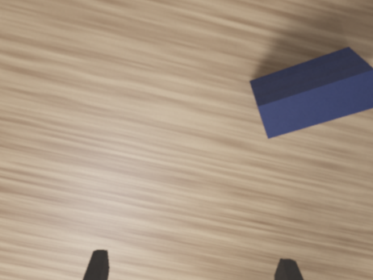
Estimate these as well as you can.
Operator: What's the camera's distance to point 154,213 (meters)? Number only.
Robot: 0.327
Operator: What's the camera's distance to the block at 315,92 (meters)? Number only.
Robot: 0.211
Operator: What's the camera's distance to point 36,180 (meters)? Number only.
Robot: 0.306
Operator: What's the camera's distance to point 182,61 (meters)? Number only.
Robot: 0.241
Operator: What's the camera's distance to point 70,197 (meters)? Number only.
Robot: 0.317
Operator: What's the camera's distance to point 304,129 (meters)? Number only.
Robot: 0.272
